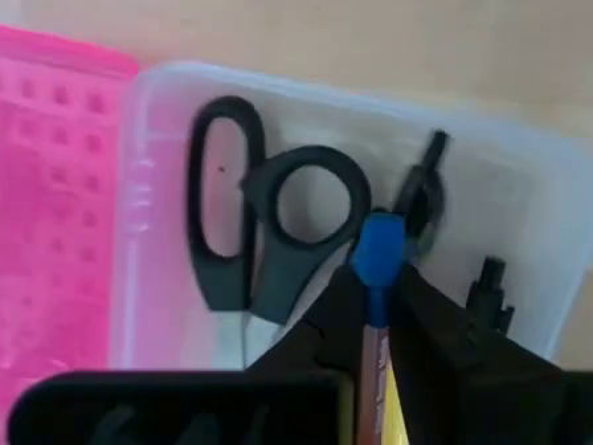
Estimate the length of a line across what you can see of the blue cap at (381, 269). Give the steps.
Real size ≈ 1.1 cm
Endpoints: (351, 262), (398, 274)
Size in the image = √((398 − 351)² + (274 − 262)²) = 49 px
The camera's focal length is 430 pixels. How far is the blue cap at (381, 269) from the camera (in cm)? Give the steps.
Depth = focal length × real size ÷ size in the image = 430 × 1.1 ÷ 49 = 9.7 cm
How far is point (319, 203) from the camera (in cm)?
14.7
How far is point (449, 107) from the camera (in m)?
0.13
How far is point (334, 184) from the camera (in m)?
0.14
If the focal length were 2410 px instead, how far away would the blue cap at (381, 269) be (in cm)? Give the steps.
Depth = focal length × real size ÷ size in the image = 2410 × 1.1 ÷ 49 = 54.1 cm
